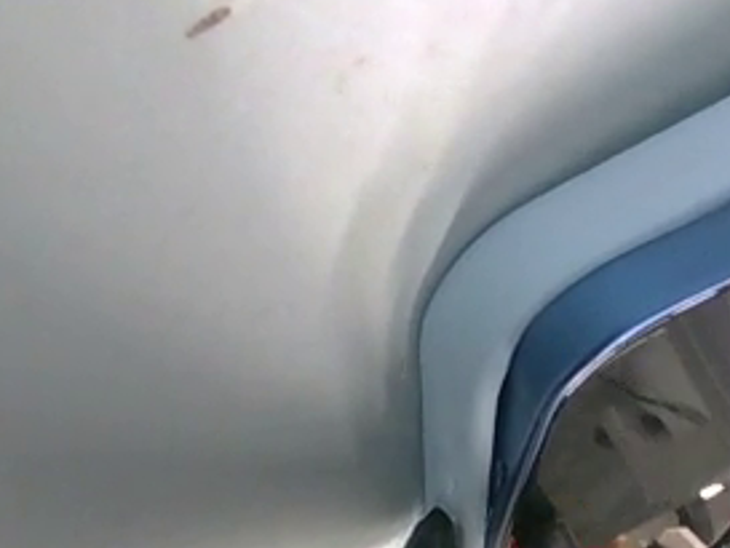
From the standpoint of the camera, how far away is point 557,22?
94 mm

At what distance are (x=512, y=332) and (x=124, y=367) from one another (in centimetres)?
4.2

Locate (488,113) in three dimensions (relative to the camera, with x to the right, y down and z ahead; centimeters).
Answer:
(1.1, -1.4, 9.5)

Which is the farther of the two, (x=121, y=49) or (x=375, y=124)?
(x=375, y=124)

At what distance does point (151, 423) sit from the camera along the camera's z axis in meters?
0.09

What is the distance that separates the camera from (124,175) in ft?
0.23

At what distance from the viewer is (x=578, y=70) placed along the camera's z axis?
0.333 ft

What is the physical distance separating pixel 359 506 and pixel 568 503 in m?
0.03

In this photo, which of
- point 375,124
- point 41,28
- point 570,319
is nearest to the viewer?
point 41,28

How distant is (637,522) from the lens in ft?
0.53

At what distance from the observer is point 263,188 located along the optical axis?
81 millimetres

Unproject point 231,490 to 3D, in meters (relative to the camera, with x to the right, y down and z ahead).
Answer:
(-0.013, 0.022, 0.106)

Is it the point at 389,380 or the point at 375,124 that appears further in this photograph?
the point at 389,380

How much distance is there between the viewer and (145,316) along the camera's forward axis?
0.08m

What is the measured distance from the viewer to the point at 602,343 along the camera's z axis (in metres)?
0.11

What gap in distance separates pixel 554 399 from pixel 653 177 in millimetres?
27

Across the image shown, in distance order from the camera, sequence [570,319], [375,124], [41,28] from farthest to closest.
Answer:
[570,319]
[375,124]
[41,28]

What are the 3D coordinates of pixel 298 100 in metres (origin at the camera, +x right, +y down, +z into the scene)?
(-0.004, -0.012, 0.077)

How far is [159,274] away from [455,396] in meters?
0.05

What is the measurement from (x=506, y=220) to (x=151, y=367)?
0.140 ft

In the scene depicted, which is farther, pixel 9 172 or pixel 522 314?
pixel 522 314

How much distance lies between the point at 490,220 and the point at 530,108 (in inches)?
0.55

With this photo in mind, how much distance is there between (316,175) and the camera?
0.276 feet
